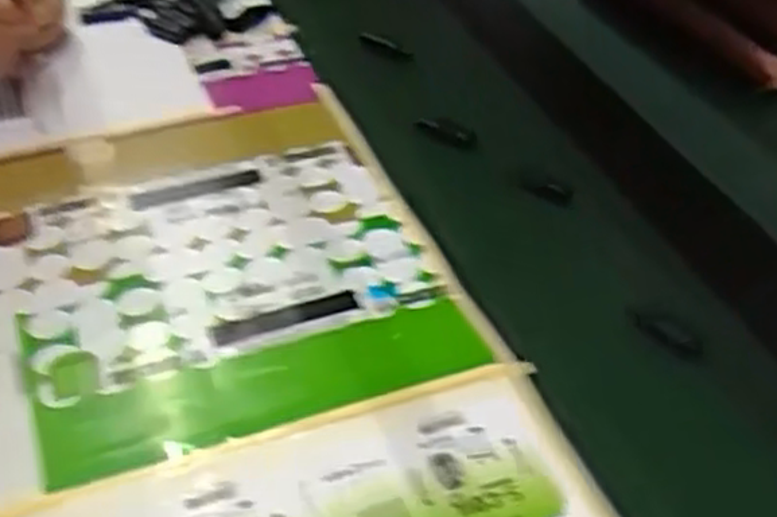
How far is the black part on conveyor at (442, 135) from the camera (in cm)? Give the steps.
Edges: (416, 121), (477, 145)
Actual size ≈ 5.5 cm
Apparent size = sqrt((477 - 416)^2 + (145 - 121)^2) = 66 px
Focal length ≈ 960 px
Distance from the camera = focal length * actual size / apparent size = 960 * 5.5 / 66 = 80.0 cm
